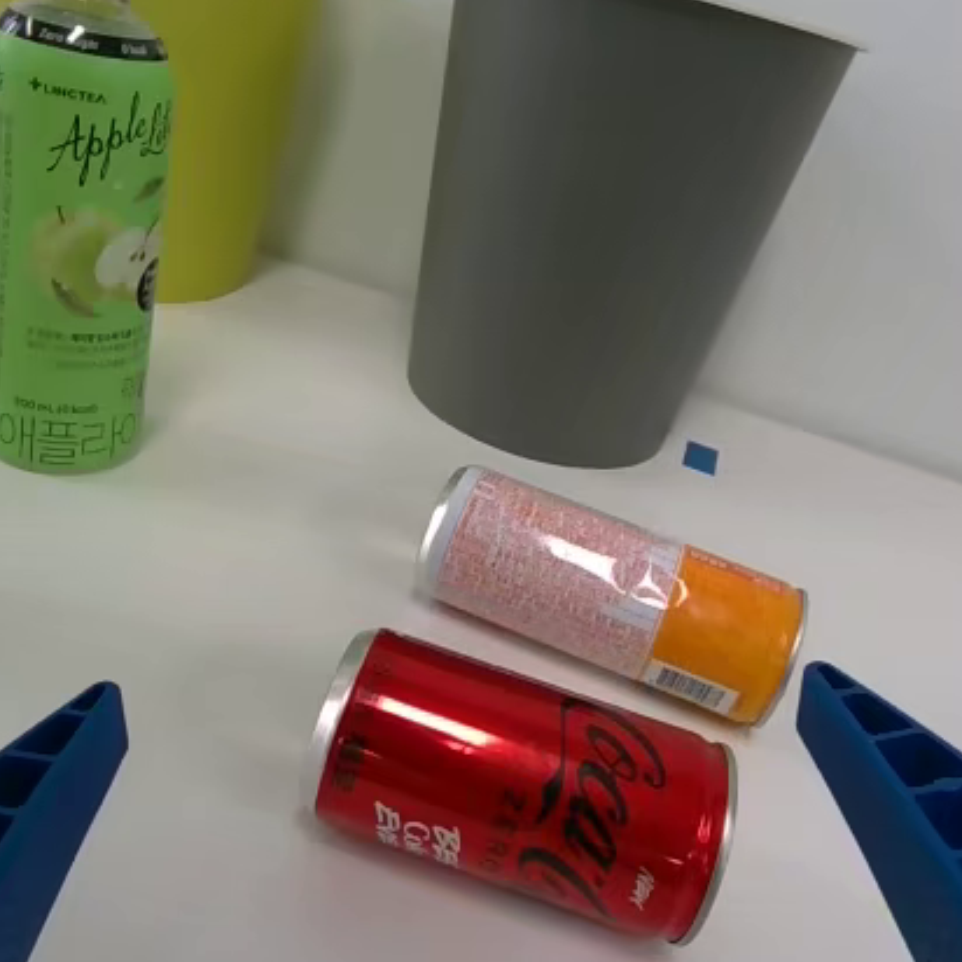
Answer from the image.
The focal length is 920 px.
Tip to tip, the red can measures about 11 centimetres.
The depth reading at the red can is 22 centimetres.
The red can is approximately 5 centimetres in width.
